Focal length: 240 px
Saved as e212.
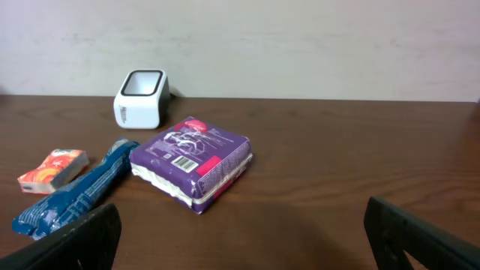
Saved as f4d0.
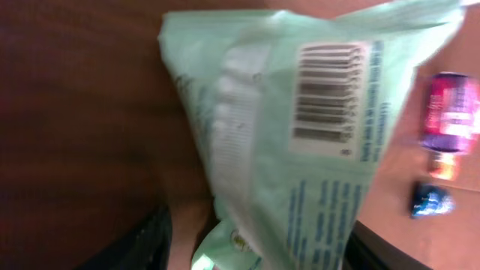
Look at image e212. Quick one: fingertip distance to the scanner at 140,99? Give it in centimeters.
about 41cm
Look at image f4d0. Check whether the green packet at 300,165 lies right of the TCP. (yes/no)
yes
